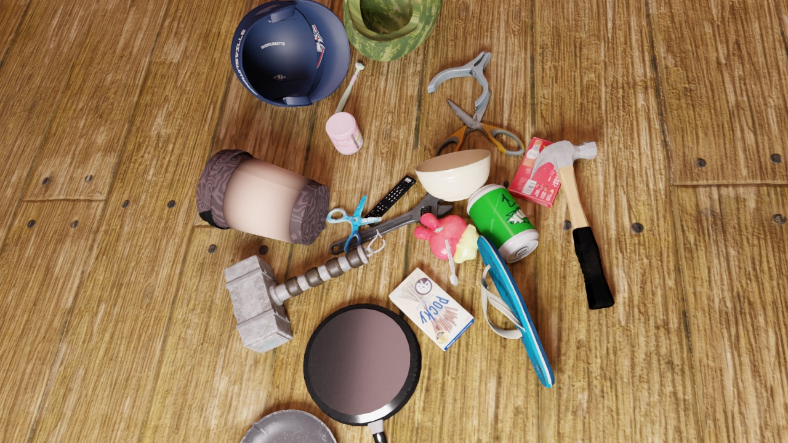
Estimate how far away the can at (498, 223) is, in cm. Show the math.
Edges: (478, 189), (526, 256)
True span parallel to the image plane ≈ 15.7 cm
Span in the image = √((526 − 478)² + (256 − 189)²) = 82 px
Focal length ≈ 560 px
Distance from the camera = focal length × true span ÷ span in the image = 560 × 15.7 ÷ 82 = 107.2 cm
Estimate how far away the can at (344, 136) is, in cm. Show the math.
Edges: (334, 113), (354, 153)
True span parallel to the image plane ≈ 9.9 cm
Span in the image = √((354 − 334)² + (153 − 113)²) = 45 px
Distance from the camera = focal length × true span ÷ span in the image = 560 × 9.9 ÷ 45 = 123.2 cm
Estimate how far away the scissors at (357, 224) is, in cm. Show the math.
Edges: (326, 220), (367, 196)
True span parallel to the image plane ≈ 9.8 cm
Span in the image = √((367 − 326)² + (220 − 196)²) = 48 px
Distance from the camera = focal length × true span ÷ span in the image = 560 × 9.8 ÷ 48 = 114.3 cm
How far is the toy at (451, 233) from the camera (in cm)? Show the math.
Edges: (414, 235), (479, 235)
True span parallel to the image plane ≈ 12.7 cm
Span in the image = 479 − 414 = 65 px
Distance from the camera = focal length × true span ÷ span in the image = 560 × 12.7 ÷ 65 = 109.4 cm
